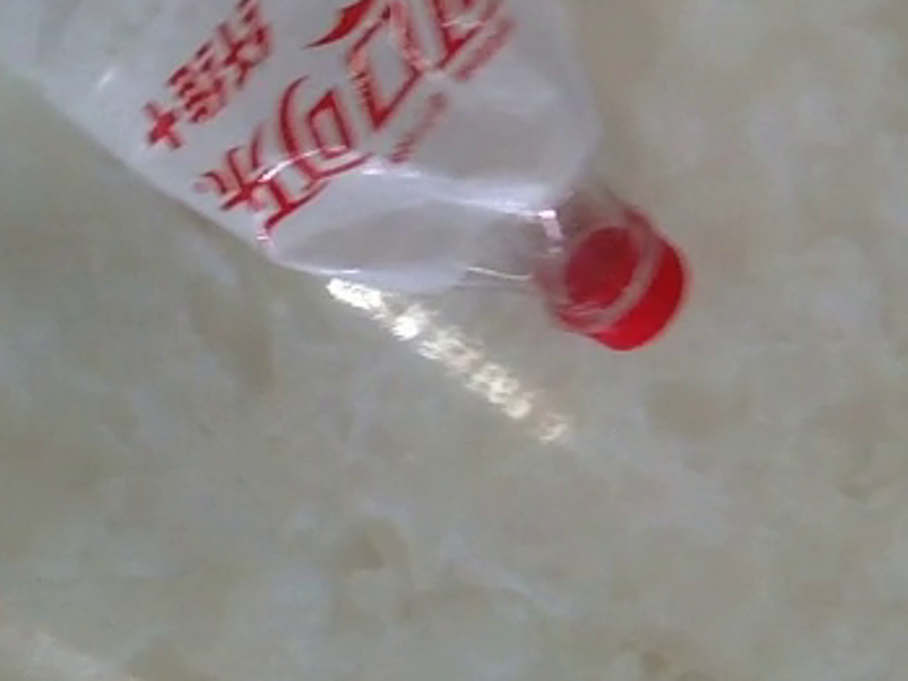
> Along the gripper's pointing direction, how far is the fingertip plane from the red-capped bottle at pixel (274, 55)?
3.5 inches
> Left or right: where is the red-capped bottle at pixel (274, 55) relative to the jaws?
left
